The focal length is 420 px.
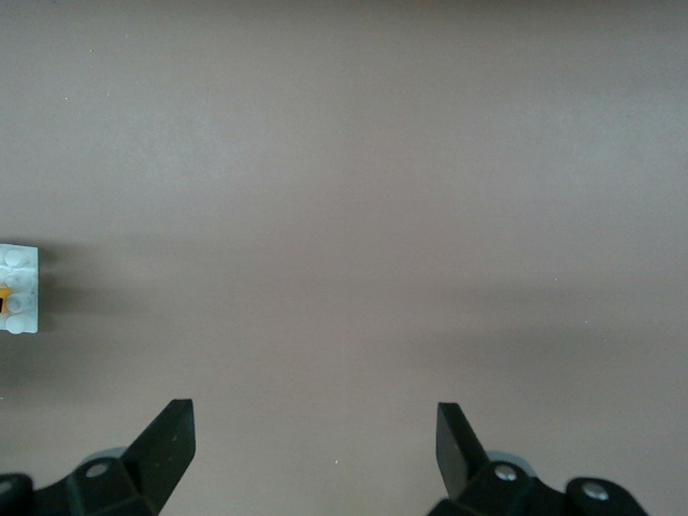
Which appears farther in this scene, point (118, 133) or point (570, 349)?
point (570, 349)

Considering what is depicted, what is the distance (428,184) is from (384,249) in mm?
109

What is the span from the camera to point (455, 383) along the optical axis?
0.615 m

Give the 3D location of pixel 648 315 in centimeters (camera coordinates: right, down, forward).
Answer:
(43.7, 8.1, 59.6)

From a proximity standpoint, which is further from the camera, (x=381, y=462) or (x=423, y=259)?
(x=381, y=462)

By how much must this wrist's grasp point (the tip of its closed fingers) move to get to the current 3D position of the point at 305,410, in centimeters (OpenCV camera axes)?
(-5.1, 16.7, 46.1)

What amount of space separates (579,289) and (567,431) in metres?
0.220

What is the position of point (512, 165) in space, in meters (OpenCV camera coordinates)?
(0.226, -0.130, 0.567)

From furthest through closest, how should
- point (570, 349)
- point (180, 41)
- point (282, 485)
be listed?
point (282, 485)
point (570, 349)
point (180, 41)

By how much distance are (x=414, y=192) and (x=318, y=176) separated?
0.439ft

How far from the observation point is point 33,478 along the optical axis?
2.114 feet

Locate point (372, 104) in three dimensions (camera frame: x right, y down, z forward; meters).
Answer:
(0.035, -0.208, 0.558)

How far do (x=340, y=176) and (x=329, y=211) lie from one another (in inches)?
1.95

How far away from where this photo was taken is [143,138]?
22.37 inches

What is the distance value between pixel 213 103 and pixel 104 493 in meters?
0.546

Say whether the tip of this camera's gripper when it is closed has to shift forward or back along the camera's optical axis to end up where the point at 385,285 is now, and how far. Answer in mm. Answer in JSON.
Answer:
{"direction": "forward", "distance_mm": 431}

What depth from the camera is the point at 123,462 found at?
4.46 inches

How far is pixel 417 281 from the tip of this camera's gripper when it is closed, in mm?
445

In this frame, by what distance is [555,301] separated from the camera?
595 mm

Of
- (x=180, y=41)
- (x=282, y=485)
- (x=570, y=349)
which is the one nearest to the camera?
(x=180, y=41)

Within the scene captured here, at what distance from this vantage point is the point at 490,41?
1.783 feet

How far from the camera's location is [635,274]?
1.927 ft

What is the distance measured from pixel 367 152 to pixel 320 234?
13.0 centimetres

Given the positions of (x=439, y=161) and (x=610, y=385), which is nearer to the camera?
(x=439, y=161)

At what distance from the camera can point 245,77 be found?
1.818 ft

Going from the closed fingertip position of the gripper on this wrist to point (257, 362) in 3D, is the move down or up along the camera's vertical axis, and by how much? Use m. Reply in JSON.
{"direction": "down", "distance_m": 0.093}

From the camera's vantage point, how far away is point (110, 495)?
100 millimetres
